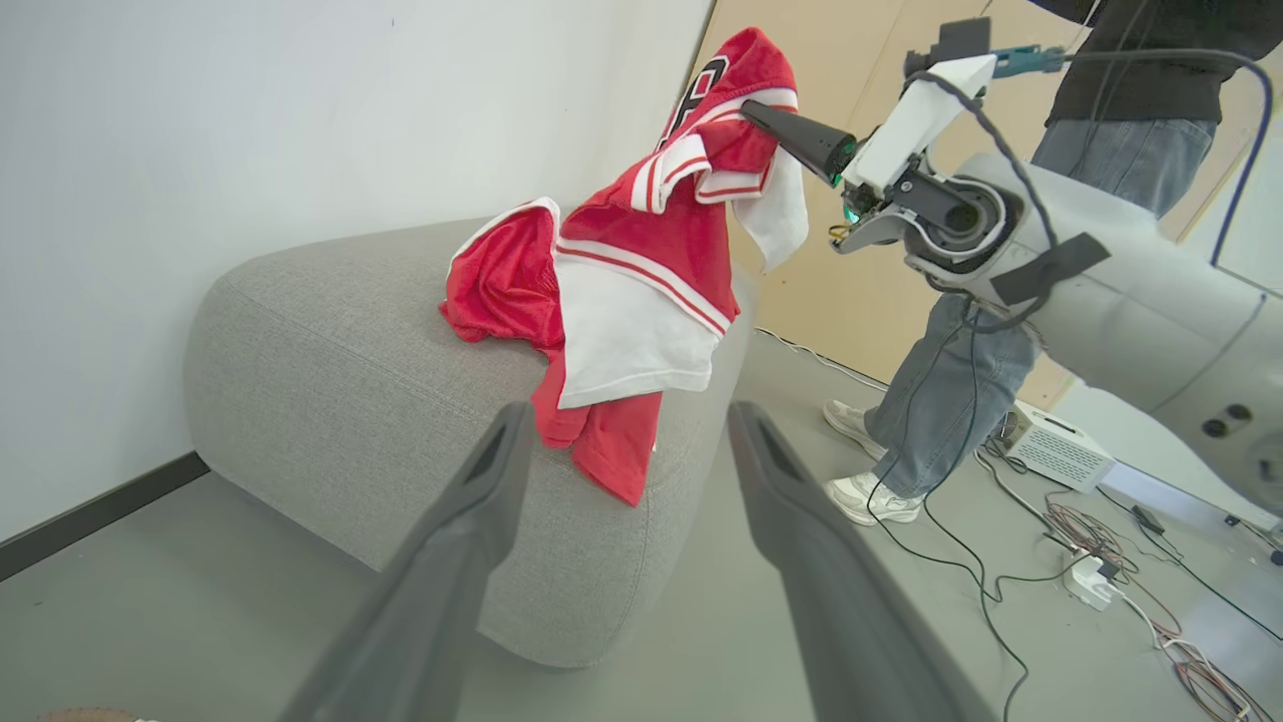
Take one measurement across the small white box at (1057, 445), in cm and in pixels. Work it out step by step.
Actual size ≈ 18.3 cm
Edges: (1043, 475), (1069, 423)
Size in the image = sqrt((1069 - 1043)^2 + (475 - 423)^2) = 58 px
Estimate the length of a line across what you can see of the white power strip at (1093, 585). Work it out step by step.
Actual size ≈ 10.2 cm
Edges: (1074, 564), (1110, 603)
Size in the image = sqrt((1110 - 1074)^2 + (603 - 564)^2) = 53 px
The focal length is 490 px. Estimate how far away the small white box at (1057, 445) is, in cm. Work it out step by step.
Distance from the camera = focal length * actual size / size in the image = 490 * 18.3 / 58 = 154.6 cm
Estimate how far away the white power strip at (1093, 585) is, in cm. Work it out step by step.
Distance from the camera = focal length * actual size / size in the image = 490 * 10.2 / 53 = 94.3 cm
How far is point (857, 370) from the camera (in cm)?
173.1
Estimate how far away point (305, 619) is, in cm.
52.1
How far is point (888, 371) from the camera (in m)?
1.695
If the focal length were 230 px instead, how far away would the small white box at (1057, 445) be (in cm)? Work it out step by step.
Distance from the camera = focal length * actual size / size in the image = 230 * 18.3 / 58 = 72.6 cm
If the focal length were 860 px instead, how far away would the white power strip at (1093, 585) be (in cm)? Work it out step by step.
Distance from the camera = focal length * actual size / size in the image = 860 * 10.2 / 53 = 165.5 cm
